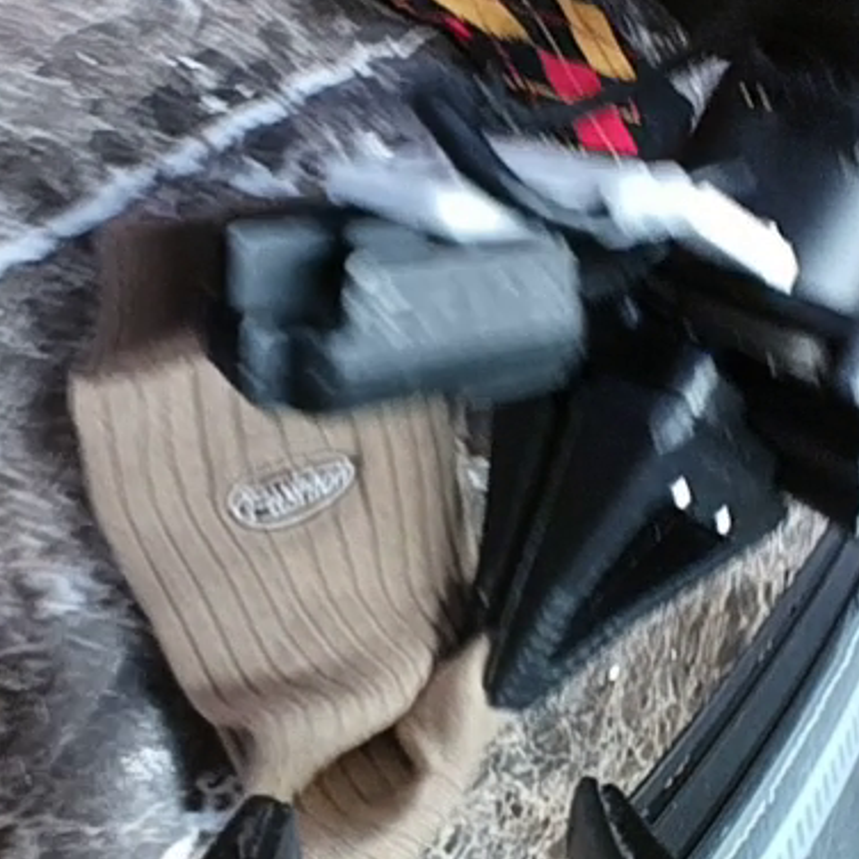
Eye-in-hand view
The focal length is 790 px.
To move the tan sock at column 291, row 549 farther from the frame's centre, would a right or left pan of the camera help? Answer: right
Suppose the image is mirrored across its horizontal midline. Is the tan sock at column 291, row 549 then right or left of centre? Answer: left
